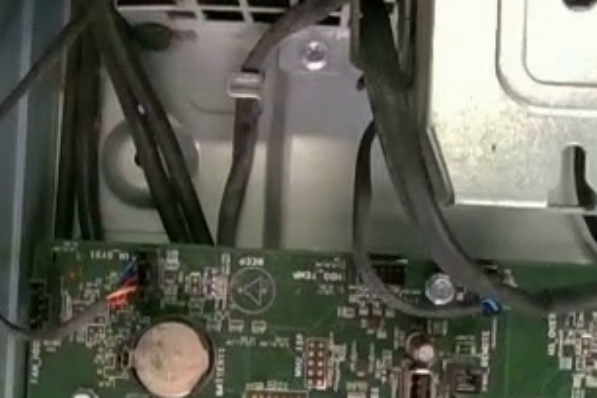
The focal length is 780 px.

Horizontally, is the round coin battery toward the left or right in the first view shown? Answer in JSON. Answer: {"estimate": "left"}
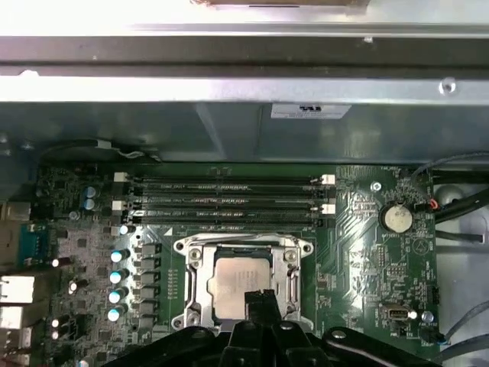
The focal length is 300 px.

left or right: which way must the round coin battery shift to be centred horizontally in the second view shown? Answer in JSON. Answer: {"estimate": "left"}
